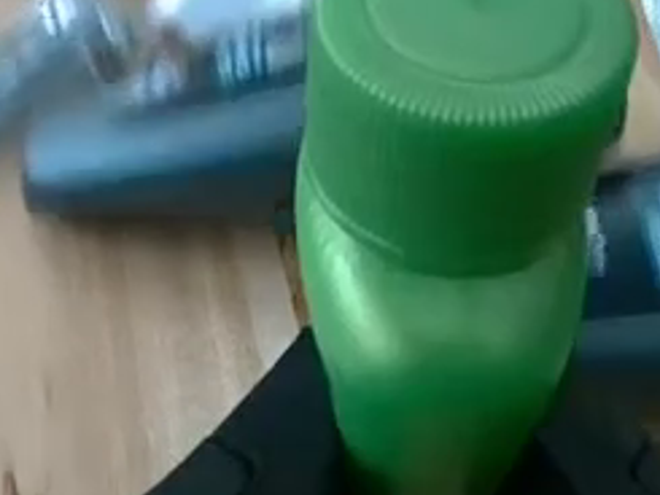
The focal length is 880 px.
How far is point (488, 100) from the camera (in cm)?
5.4
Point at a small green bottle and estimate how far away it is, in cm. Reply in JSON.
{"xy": [448, 211], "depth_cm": 5.9}
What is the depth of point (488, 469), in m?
0.076
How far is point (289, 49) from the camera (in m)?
0.158
